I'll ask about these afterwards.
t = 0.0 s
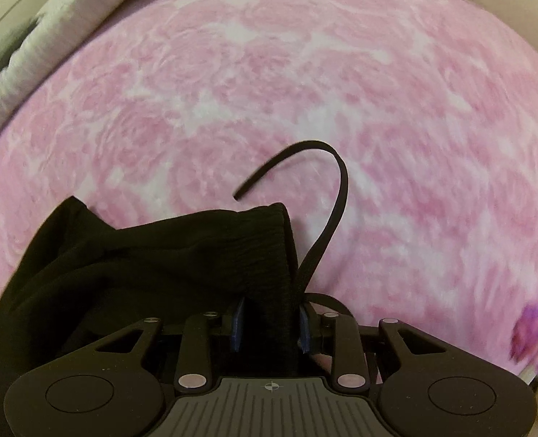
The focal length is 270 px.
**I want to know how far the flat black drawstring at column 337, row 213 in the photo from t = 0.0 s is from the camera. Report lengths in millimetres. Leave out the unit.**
192

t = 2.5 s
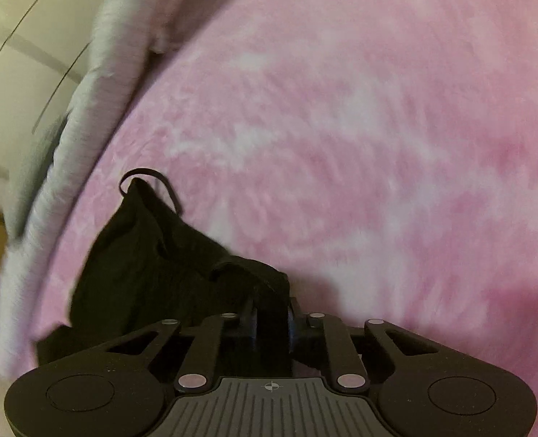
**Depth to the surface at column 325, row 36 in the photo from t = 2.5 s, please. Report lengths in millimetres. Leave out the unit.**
245

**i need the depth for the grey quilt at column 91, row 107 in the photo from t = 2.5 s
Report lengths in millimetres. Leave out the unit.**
475

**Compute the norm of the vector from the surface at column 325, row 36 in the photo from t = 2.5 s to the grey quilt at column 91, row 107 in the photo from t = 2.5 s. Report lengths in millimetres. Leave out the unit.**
506

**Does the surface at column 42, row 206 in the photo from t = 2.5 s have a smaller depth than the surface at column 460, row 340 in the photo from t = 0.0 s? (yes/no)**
No

